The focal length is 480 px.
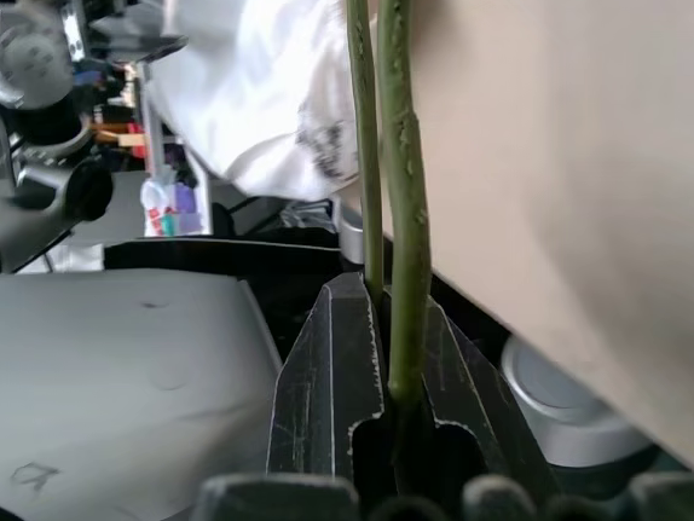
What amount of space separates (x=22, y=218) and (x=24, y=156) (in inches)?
2.13

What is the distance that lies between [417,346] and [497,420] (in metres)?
0.014

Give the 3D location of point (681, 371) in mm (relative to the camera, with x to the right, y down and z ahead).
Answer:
(94, 31, 135)

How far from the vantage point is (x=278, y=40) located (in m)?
0.225

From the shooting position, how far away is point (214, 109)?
29.7cm

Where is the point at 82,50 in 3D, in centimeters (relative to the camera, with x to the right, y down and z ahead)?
(-16.0, -12.7, 28.3)

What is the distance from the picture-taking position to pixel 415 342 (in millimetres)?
62

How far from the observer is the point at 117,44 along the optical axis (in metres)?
0.277

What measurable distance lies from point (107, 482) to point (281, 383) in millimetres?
208

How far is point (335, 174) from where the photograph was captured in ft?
0.688

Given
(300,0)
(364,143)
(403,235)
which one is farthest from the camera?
(300,0)

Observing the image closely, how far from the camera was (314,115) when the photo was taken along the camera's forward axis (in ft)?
0.643

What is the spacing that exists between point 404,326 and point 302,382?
16 millimetres

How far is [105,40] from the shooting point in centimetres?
27.8

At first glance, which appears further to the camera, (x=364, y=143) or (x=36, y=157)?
(x=36, y=157)

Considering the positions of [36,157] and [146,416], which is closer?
[146,416]

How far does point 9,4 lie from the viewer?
274 millimetres

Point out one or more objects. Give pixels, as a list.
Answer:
- olive wire (393, 192)
